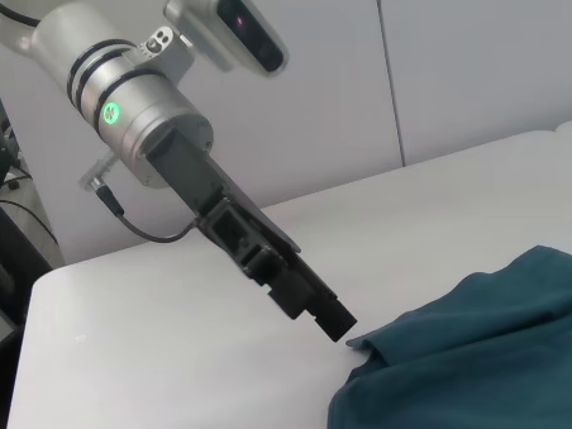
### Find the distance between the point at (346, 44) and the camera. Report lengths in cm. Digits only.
83.1

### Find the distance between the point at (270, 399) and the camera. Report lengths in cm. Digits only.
53.3

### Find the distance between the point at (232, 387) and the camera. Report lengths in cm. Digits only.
55.6

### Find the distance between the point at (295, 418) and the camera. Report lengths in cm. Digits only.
50.7

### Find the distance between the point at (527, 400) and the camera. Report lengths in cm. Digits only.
46.8

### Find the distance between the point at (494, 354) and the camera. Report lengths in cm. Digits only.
51.1

